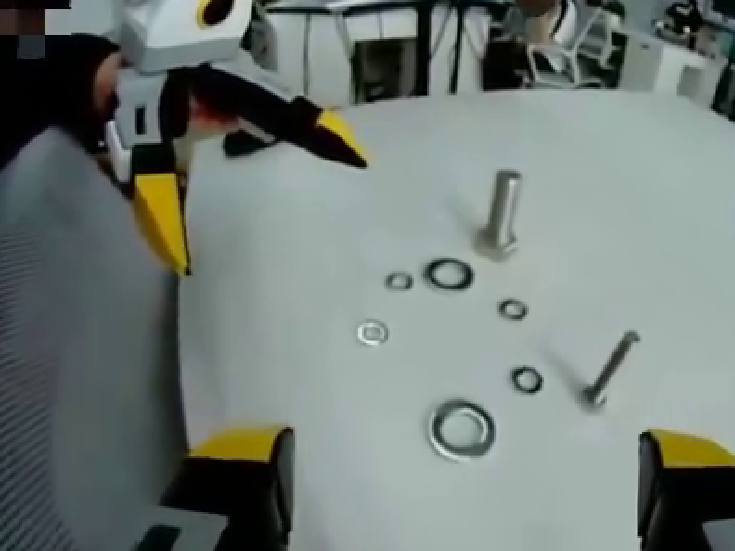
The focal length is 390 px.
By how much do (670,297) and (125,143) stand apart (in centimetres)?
37.1

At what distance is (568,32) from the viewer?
64.22 inches

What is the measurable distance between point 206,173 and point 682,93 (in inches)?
133.14

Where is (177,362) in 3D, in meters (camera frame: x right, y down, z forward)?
(-0.132, 0.059, 0.244)

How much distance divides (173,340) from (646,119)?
772 mm

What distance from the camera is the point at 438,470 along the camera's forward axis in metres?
0.175

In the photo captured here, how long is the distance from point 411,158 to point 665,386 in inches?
13.06

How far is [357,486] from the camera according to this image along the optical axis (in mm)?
172

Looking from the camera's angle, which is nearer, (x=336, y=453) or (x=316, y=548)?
(x=316, y=548)

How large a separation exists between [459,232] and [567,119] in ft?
1.199

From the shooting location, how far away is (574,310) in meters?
0.240

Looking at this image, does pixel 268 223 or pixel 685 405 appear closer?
pixel 685 405

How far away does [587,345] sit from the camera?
0.714 feet

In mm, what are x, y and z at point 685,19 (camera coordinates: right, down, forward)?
(2490, -2165, 1922)

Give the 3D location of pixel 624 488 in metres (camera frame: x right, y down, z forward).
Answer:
(0.124, 0.113, 0.148)

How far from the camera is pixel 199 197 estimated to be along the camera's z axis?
0.384 meters

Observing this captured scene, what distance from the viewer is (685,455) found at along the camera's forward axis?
2.29 inches

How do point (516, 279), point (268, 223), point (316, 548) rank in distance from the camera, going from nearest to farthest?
point (316, 548), point (516, 279), point (268, 223)

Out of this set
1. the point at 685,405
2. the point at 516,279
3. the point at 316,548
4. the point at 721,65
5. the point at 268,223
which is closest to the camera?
the point at 316,548

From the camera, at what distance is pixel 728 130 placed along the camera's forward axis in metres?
0.560

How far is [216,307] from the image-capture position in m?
0.268

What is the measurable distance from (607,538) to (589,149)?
45.6 centimetres

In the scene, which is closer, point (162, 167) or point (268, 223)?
point (162, 167)
